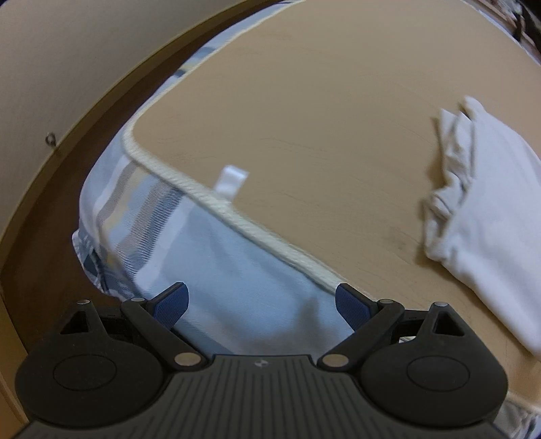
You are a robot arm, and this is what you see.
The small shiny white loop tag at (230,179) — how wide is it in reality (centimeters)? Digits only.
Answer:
2.5
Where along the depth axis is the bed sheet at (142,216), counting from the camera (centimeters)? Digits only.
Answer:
23.4
